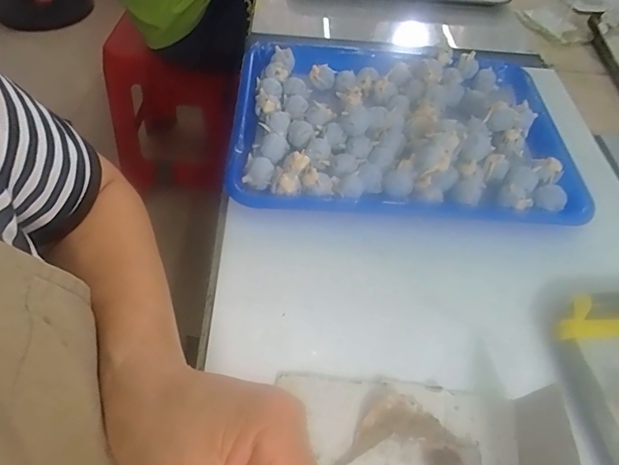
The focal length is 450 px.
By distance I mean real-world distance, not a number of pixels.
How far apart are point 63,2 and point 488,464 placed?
1.508 m

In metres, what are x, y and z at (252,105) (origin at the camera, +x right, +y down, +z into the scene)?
(-0.058, -0.130, 0.458)

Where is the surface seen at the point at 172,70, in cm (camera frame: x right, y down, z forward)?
(-39.0, -46.0, 126.8)

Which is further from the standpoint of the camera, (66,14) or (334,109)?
(66,14)

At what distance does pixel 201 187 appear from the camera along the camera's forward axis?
1384 mm

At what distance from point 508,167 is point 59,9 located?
1356mm

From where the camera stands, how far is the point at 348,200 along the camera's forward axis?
15.10 inches

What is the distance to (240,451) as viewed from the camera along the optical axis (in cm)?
17.1

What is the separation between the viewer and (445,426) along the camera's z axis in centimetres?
29.5

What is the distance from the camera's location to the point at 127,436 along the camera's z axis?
179mm

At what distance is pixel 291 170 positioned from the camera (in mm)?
389

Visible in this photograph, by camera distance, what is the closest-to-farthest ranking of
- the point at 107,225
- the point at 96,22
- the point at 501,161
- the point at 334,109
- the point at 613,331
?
the point at 107,225, the point at 613,331, the point at 501,161, the point at 334,109, the point at 96,22

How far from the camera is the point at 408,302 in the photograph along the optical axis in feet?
1.177

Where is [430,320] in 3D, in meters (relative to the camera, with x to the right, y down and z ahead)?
(0.096, 0.070, 0.355)

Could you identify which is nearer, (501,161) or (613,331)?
(613,331)

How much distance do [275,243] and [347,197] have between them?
72 millimetres

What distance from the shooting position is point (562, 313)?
34.9 cm

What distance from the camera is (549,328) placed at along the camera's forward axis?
344 millimetres

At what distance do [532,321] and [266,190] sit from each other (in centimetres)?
23.7

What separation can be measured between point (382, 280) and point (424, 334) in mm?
53

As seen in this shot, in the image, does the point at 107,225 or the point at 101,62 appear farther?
the point at 101,62

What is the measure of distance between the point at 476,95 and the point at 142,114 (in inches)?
44.28

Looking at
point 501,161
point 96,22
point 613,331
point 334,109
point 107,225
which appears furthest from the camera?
point 96,22
